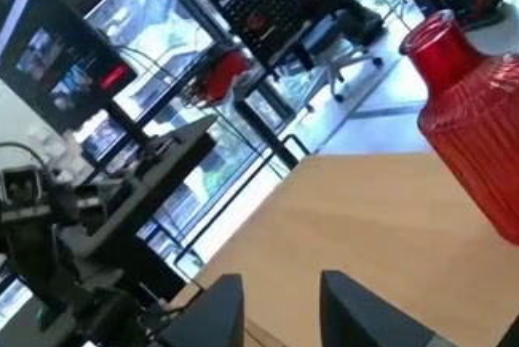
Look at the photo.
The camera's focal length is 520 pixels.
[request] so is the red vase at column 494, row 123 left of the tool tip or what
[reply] no
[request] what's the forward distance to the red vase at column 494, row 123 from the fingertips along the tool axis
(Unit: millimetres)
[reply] 143 millimetres
